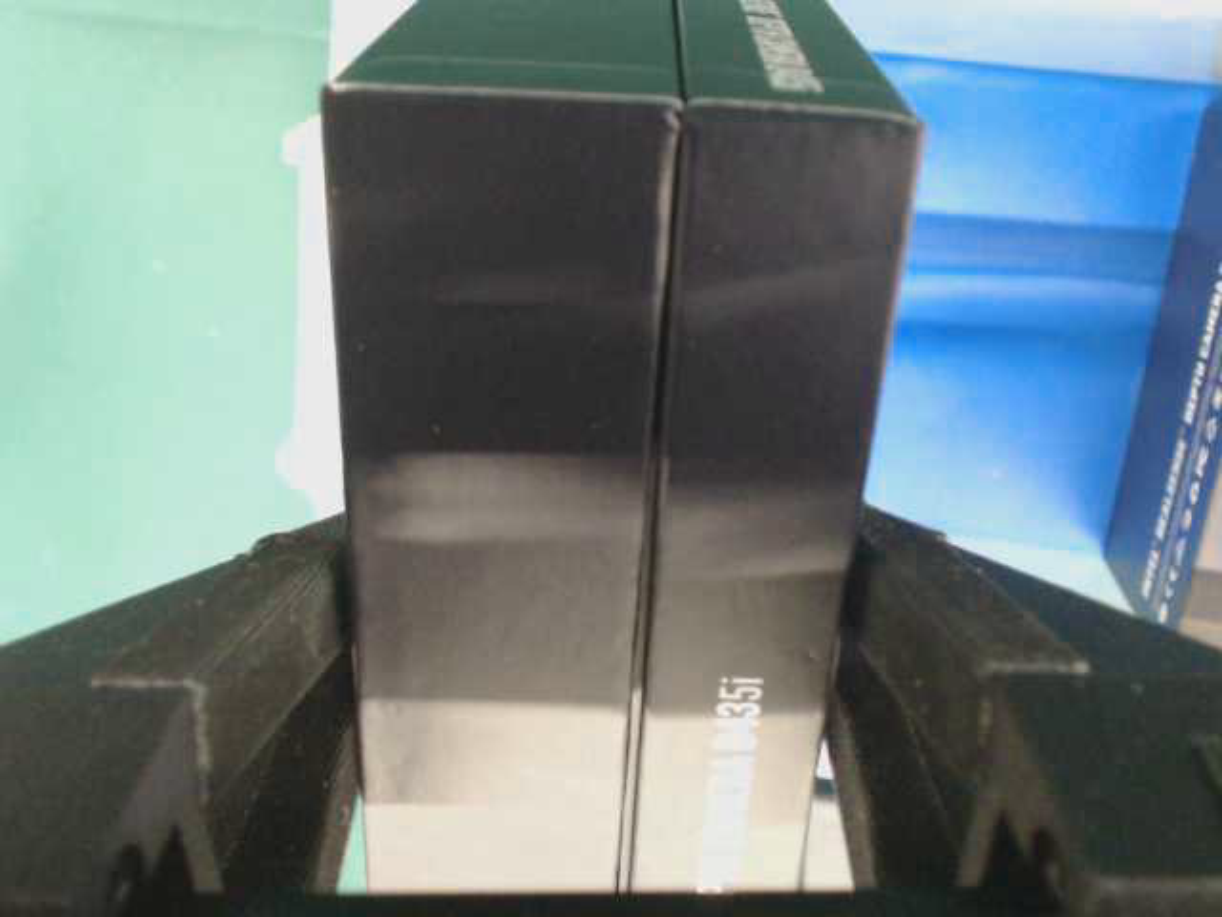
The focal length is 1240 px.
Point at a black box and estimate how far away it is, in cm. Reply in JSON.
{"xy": [611, 480], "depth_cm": 11.6}
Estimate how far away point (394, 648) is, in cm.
12.4
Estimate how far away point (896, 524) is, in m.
0.135
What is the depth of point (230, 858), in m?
0.112
